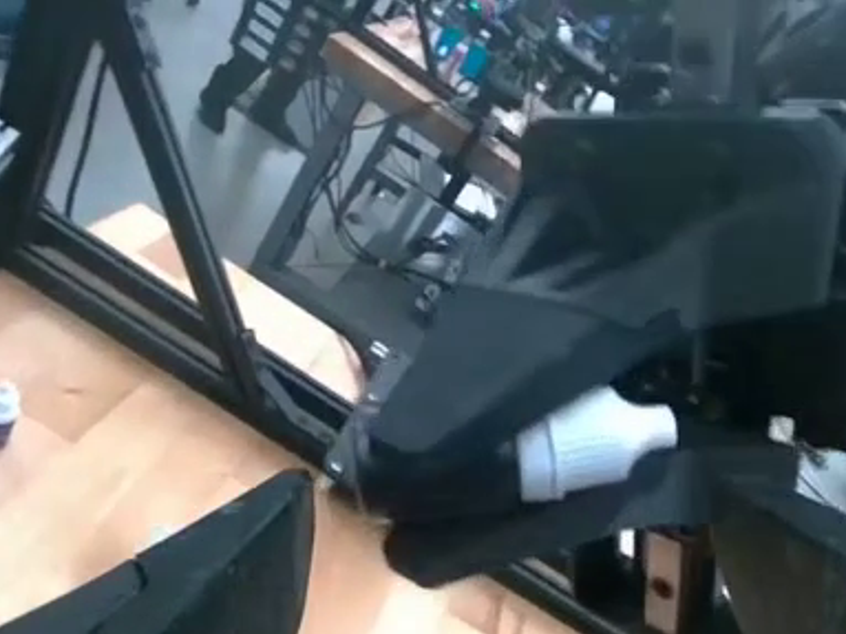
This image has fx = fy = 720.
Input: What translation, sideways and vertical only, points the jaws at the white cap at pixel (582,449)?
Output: Shift 1 cm right and 1 cm up.
